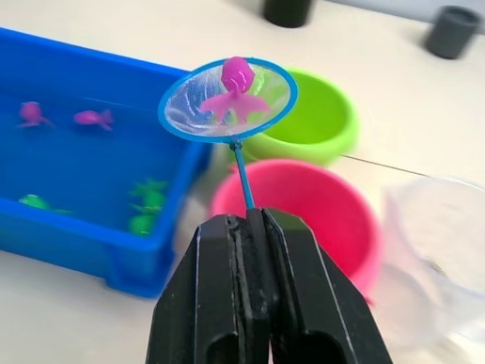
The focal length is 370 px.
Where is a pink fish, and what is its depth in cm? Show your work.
Pixel: (86, 118)
Edges: (77, 113), (113, 120)
Apparent size = sqrt((113 - 77)^2 + (120 - 113)^2) = 37 px
Actual size ≈ 3.6 cm
Depth = focal length * actual size / apparent size = 370 * 3.6 / 37 = 36.0 cm
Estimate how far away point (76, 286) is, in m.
0.283
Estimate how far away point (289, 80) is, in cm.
20.0
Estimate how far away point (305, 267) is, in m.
0.067
